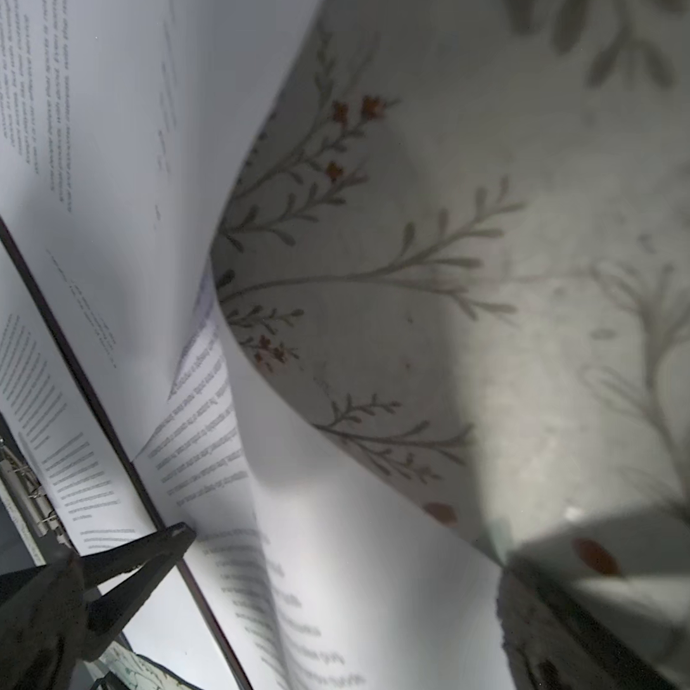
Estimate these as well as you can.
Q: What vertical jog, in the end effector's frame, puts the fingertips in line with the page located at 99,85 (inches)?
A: Up: 3.7 in.
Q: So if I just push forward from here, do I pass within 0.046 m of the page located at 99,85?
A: No.
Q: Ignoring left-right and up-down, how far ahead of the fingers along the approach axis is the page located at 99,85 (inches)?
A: ~3.4 in.
